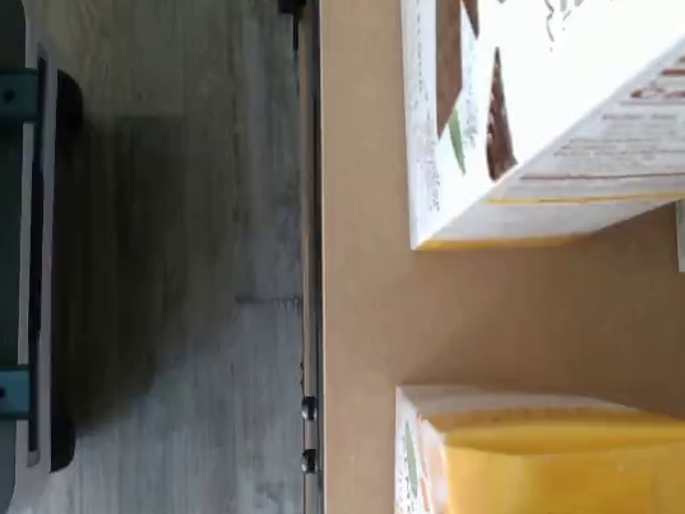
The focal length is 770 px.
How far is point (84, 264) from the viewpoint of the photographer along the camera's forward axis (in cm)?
95.0

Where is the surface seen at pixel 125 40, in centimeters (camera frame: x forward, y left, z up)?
(98.9, 27.3, 27.3)

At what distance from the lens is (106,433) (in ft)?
3.045

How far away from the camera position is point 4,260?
635 millimetres

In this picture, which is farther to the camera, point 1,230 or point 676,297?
point 1,230

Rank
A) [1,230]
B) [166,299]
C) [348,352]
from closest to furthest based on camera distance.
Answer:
[348,352], [1,230], [166,299]

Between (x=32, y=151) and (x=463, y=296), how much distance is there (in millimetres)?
510

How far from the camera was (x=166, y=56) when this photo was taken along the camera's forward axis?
3.245ft

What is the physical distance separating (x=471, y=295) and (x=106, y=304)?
0.765m

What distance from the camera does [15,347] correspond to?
627 millimetres

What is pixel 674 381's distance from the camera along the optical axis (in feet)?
0.844

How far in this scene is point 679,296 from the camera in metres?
0.261

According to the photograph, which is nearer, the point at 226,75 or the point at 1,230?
the point at 1,230

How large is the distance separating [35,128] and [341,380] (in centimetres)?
50.8

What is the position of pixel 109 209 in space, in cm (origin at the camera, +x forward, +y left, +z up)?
(96.0, 28.6, 5.8)

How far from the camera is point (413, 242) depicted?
0.252 meters

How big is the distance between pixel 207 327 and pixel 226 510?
22.0 cm

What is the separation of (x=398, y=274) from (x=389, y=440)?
0.055 metres

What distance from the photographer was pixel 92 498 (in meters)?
0.919

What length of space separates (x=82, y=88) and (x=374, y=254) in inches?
32.30

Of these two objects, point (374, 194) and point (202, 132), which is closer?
point (374, 194)

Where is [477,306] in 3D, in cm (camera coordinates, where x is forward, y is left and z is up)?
(25.7, -4.6, -1.7)

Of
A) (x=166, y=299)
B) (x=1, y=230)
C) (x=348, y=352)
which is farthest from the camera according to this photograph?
(x=166, y=299)
